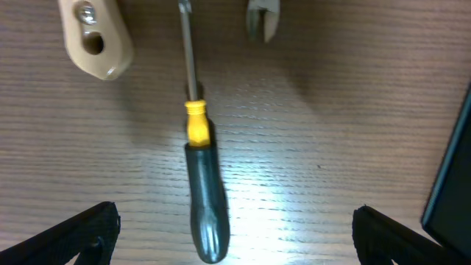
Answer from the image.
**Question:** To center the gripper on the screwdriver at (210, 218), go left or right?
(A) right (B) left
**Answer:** (B) left

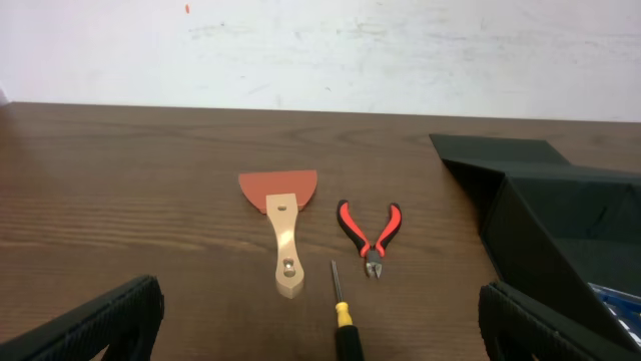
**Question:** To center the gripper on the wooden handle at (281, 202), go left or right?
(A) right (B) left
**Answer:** (B) left

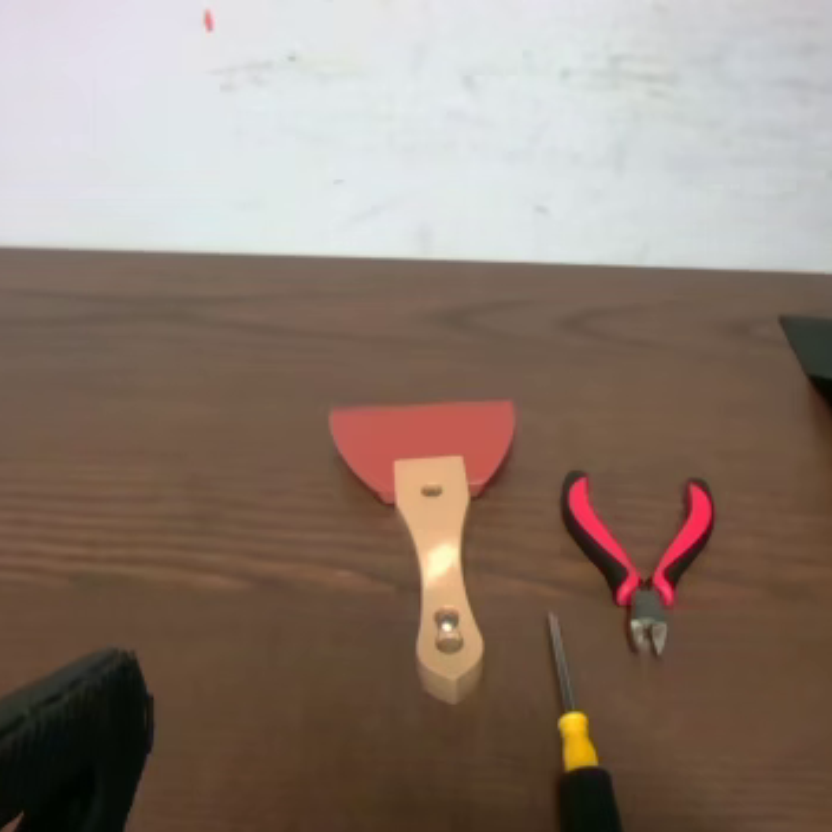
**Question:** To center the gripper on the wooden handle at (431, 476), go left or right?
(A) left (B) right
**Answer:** (A) left

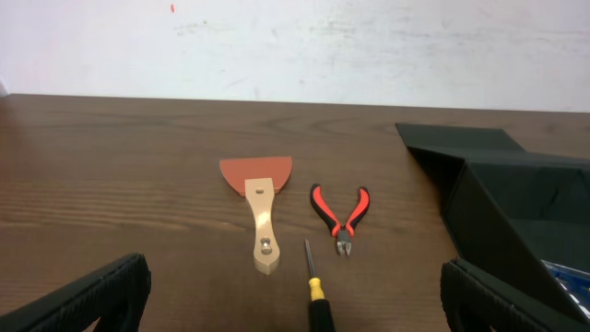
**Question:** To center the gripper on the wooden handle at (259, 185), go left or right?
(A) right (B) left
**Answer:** (B) left

